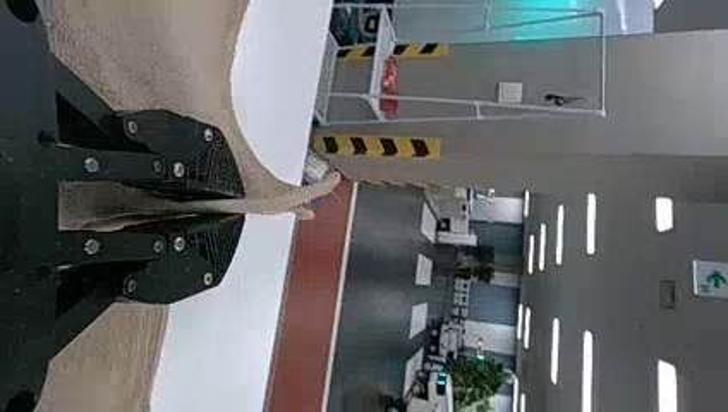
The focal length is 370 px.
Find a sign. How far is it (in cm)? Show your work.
Location: (708, 270)
Endpoints: (710, 261), (710, 296)
Size in the image = 296 - 261 = 35 px
True size ≈ 21.8 cm
Depth = focal length * true size / size in the image = 370 * 21.8 / 35 = 230.5 cm
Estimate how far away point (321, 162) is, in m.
2.23
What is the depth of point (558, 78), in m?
2.03
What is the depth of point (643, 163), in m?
1.93
